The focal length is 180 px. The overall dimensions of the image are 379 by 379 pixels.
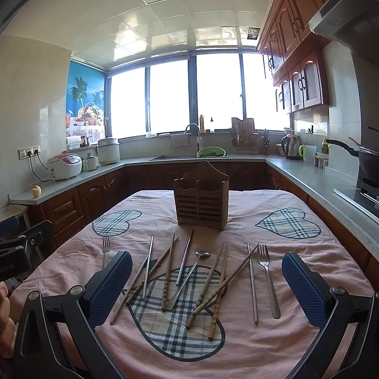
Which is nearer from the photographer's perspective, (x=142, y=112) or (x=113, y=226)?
(x=113, y=226)

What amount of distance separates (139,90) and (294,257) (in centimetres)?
271.9

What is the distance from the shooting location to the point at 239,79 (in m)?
2.046

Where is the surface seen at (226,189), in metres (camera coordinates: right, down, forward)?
(0.100, 0.001, 0.482)

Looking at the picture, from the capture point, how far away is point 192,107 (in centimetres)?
221.6

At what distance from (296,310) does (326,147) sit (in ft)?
4.953

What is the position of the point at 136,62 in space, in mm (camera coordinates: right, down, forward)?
(-810, -1861, 2051)

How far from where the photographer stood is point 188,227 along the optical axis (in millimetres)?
524

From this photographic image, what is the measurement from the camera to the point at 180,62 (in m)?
2.063

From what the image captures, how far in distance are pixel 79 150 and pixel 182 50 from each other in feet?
6.072

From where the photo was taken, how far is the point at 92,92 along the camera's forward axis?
1902mm

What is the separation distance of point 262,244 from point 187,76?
241.5 centimetres

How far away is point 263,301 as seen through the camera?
24.0 centimetres

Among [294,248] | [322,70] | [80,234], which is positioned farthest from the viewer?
[322,70]

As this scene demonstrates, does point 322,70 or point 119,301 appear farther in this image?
point 322,70

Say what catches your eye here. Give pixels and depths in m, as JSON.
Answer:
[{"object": "metal chopstick", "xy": [252, 286], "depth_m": 0.277}, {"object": "pink tablecloth", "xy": [324, 264], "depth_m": 0.282}]

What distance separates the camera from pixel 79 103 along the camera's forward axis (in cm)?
171.9

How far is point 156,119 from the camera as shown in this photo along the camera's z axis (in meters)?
2.343
